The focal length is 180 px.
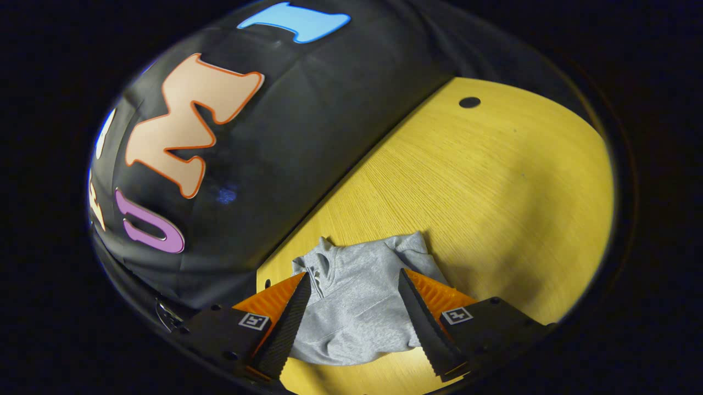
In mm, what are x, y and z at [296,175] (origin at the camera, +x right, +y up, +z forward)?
(-130, 69, 389)

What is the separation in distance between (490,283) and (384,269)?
16.2 centimetres

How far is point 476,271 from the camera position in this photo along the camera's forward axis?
0.558 ft

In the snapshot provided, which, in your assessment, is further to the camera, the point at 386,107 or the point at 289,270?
the point at 289,270

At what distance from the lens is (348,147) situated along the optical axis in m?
0.407

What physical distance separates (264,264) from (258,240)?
209 mm

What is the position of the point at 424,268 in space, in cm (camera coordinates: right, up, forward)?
(9.5, -10.1, 20.7)

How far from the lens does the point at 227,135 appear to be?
265 millimetres

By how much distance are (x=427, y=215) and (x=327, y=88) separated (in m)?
0.321

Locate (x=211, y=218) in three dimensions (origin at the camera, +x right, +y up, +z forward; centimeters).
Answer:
(-36.9, -4.7, 34.9)

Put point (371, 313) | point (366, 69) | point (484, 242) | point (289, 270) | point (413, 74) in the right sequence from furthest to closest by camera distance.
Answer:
1. point (289, 270)
2. point (413, 74)
3. point (366, 69)
4. point (371, 313)
5. point (484, 242)

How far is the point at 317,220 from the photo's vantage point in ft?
1.647

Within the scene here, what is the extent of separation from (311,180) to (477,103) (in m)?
0.471

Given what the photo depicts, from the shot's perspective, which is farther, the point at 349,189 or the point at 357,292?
the point at 349,189

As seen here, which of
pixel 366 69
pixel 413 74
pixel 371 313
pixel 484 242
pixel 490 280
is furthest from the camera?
pixel 413 74

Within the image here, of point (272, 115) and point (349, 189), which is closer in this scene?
point (272, 115)

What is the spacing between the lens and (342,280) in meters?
0.311

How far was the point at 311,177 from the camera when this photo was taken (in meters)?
0.416

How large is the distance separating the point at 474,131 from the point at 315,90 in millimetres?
321

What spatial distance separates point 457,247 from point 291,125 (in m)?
0.371

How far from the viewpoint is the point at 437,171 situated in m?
0.292

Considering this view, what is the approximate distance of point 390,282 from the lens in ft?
0.758

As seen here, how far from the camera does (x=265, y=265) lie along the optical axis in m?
0.607
